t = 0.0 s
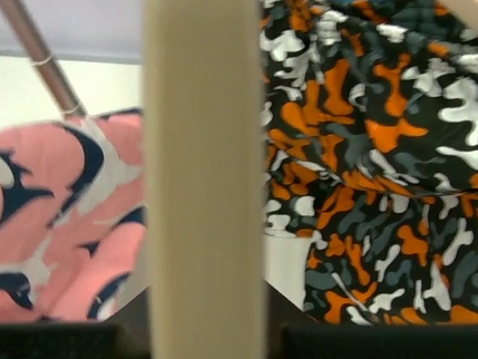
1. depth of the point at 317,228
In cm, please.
59.7
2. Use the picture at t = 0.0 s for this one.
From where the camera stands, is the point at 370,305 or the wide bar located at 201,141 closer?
wide bar located at 201,141
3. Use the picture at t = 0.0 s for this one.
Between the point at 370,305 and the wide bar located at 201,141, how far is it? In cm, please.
46.9
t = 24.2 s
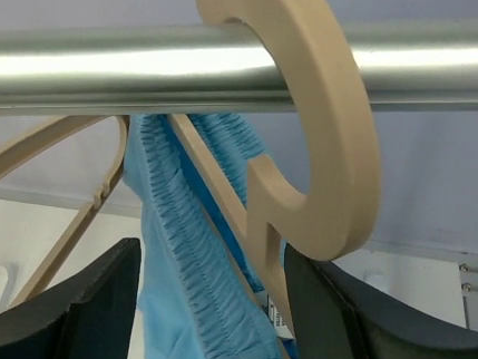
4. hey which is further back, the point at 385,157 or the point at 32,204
point at 32,204
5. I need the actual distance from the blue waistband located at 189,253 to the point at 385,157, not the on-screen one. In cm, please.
36.5
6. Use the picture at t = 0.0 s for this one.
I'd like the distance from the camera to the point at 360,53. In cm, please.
31.6
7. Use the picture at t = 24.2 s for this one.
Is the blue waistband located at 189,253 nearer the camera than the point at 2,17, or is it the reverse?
blue waistband located at 189,253
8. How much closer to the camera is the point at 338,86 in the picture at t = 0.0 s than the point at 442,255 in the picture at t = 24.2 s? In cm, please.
28.6
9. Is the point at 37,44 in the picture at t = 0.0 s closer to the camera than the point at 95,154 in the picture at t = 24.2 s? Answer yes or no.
yes
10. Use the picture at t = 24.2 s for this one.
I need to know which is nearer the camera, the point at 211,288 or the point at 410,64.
point at 410,64
